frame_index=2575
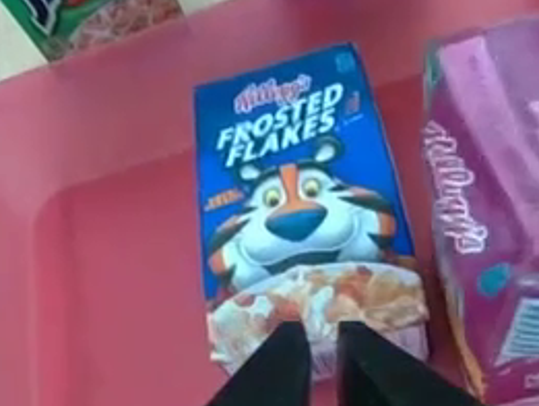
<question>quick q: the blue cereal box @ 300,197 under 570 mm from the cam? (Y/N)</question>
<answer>Y</answer>
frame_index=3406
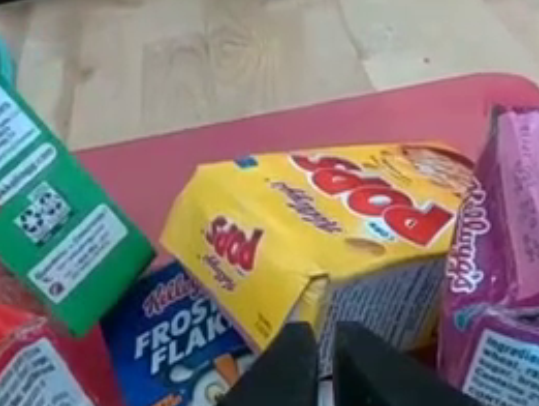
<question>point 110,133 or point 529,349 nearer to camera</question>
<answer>point 529,349</answer>
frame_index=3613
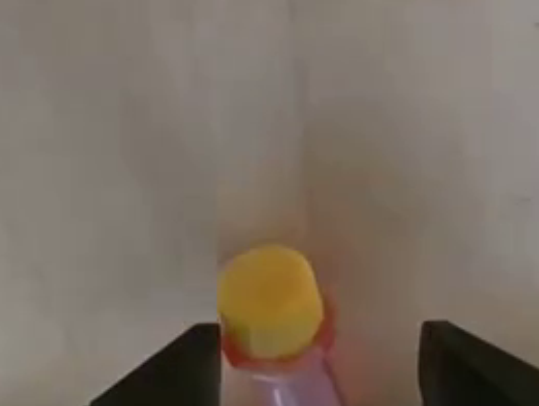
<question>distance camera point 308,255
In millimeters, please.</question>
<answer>about 120 mm</answer>
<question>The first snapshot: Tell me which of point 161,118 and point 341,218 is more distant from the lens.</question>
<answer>point 161,118</answer>
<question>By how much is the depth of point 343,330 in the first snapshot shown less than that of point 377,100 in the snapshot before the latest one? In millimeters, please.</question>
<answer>281 mm</answer>
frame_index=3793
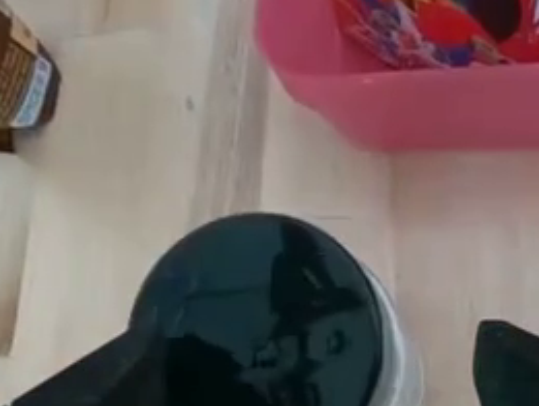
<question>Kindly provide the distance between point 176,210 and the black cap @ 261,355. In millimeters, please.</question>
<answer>about 141 mm</answer>
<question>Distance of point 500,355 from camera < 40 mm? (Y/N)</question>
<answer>N</answer>
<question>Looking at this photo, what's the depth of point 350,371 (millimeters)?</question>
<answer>about 103 mm</answer>
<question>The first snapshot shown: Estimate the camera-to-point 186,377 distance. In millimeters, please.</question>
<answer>about 261 mm</answer>
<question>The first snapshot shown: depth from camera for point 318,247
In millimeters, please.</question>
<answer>about 226 mm</answer>
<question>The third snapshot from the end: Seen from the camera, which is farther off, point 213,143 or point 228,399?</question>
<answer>point 213,143</answer>
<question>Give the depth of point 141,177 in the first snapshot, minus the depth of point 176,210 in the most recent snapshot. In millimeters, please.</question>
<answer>75 mm</answer>
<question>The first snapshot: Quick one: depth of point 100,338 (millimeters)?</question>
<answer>about 280 mm</answer>
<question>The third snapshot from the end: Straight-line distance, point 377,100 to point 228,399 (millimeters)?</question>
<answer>about 325 mm</answer>
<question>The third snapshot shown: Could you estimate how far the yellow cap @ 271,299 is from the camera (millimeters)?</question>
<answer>about 109 mm</answer>
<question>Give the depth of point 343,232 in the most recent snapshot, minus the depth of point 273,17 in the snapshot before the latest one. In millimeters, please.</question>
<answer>135 mm</answer>
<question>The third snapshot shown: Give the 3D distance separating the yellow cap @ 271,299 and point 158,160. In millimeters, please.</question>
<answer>about 29 mm</answer>
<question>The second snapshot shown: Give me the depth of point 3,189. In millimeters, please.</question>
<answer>about 208 mm</answer>
